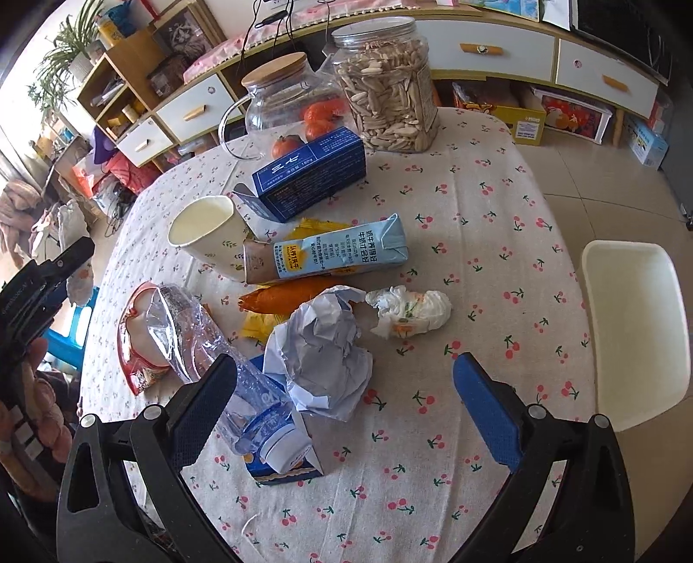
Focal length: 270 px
The distance between the lens and the surface at (126,189) is 1197 mm.
The distance between the lens and the surface at (310,175) is 233 mm.
The distance between the lens and the surface at (306,386) is 136 mm.
The distance between the lens and the surface at (348,445) is 169 mm.
The distance between the lens and the surface at (206,318) is 188 mm.
